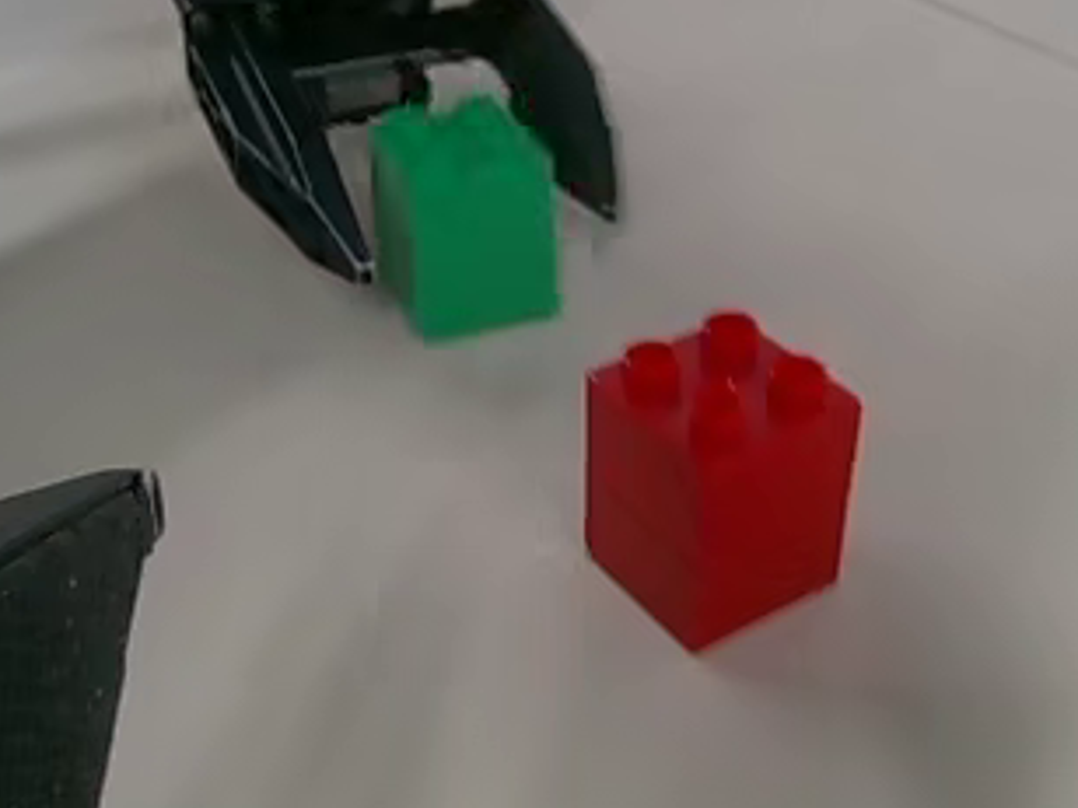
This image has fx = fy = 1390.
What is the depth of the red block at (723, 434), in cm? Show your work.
Actual span ≈ 5.1 cm
Edge pixels: (718, 639), (726, 313)
Span in the image = √((726 − 718)² + (639 − 313)²) = 326 px
Distance = focal length × actual span / span in the image = 1390 × 5.1 / 326 = 21.7 cm
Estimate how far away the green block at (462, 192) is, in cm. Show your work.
Actual span ≈ 4.6 cm
Edge pixels: (453, 108), (477, 331)
Span in the image = √((477 − 453)² + (331 − 108)²) = 224 px
Distance = focal length × actual span / span in the image = 1390 × 4.6 / 224 = 28.5 cm
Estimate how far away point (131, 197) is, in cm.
34.4
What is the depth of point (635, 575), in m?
0.23
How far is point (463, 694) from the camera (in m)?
0.21
